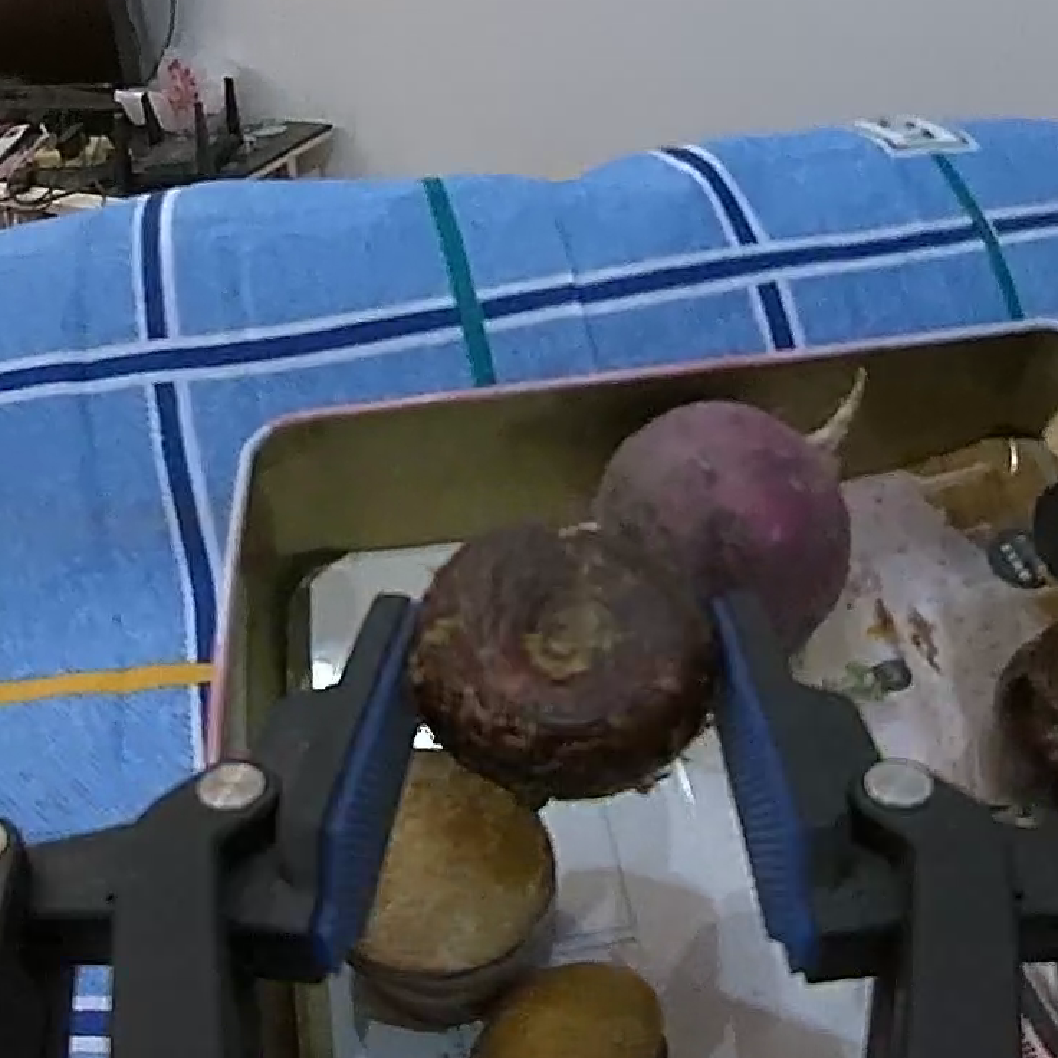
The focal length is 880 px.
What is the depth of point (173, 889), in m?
0.06
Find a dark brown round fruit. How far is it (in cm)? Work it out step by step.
Position in the image: (561, 657)
Edge pixels: (411, 661), (713, 661)
Size in pixels = 713 − 411 = 302 px
True size ≈ 3.6 cm
Distance = focal length × true size / size in pixels = 880 × 3.6 / 302 = 10.5 cm
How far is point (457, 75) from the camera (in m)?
1.29
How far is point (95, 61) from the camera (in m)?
1.38
